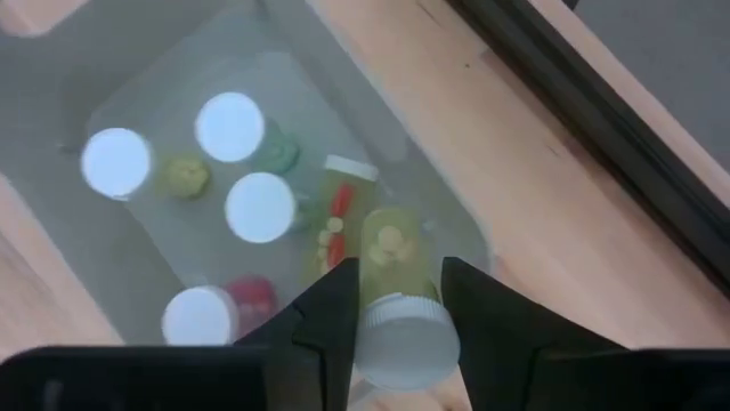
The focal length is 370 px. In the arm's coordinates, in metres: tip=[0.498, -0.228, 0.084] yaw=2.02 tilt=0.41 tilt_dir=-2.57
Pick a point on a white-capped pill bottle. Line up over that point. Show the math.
White-capped pill bottle: at (402, 314)
Where the gripper would land: (401, 269)
Gap right in the image ≈ -0.001 m
Gap up in the image ≈ -0.006 m
Image right, in the arm's axes = (cos(yaw), sin(yaw)) = (cos(2.02), sin(2.02)) = (-0.434, 0.901)
Image up, in the arm's axes = (-sin(yaw), cos(yaw)) = (-0.901, -0.434)
Move = gap right · image right + gap up · image up = -0.001 · (-0.434, 0.901) + (-0.006) · (-0.901, -0.434) = (0.006, 0.002) m
Goal = tip + move = (0.498, -0.228) + (0.006, 0.002) = (0.504, -0.226) m
Length of the move = √(0.006² + 0.002²) = 0.006 m
Already lined up (within 0.02 m)? 0.006 < 0.02, so yes
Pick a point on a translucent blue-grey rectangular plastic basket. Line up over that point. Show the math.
Translucent blue-grey rectangular plastic basket: at (103, 93)
Where the gripper would land: (401, 269)
Gap right in the image ≈ -0.159 m
Gap up in the image ≈ 0.083 m
Image right, in the arm's axes = (cos(yaw), sin(yaw)) = (cos(2.02), sin(2.02)) = (-0.434, 0.901)
Image up, in the arm's axes = (-sin(yaw), cos(yaw)) = (-0.901, -0.434)
Move = gap right · image right + gap up · image up = -0.159 · (-0.434, 0.901) + 0.083 · (-0.901, -0.434) = (-0.006, -0.179) m
Goal = tip + move = (0.498, -0.228) + (-0.006, -0.179) = (0.492, -0.407) m
Length of the move = √((-0.006)² + (-0.179)²) = 0.179 m
Already lined up (within 0.02 m)? 0.179 ≥ 0.02, so no
